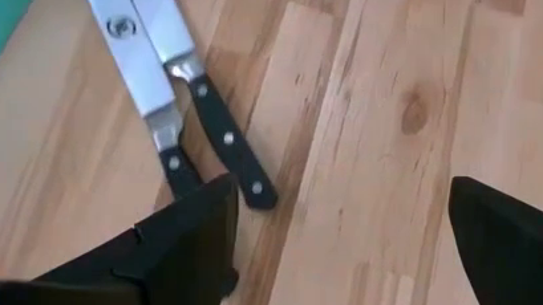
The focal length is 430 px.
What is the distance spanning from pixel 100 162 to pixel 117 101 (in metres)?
0.042

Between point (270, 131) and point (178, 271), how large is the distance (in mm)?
226

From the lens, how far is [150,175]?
0.953ft

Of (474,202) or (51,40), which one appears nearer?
(474,202)

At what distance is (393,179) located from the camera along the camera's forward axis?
11.38 inches

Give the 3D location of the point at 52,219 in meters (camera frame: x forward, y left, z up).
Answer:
(0.286, 0.138, -0.042)

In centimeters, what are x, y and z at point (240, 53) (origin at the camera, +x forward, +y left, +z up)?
(30.4, 2.1, 7.0)

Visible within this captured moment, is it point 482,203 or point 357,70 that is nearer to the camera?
point 482,203

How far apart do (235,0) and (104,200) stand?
0.541ft

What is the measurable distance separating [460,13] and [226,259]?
0.955 ft

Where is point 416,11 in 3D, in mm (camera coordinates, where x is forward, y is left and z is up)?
(309, -109, 106)

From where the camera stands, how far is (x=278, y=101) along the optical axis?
0.298 m

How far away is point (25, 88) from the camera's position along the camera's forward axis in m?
0.300

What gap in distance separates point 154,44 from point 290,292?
0.613 ft

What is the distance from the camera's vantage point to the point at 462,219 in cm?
9.5

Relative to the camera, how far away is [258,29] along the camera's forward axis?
1.008 ft

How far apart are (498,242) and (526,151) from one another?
0.252m

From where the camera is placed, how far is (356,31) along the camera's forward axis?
0.307 m

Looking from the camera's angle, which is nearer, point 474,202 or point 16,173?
point 474,202

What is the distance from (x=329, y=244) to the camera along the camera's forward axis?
28.3 cm

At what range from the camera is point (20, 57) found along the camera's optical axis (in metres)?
0.304
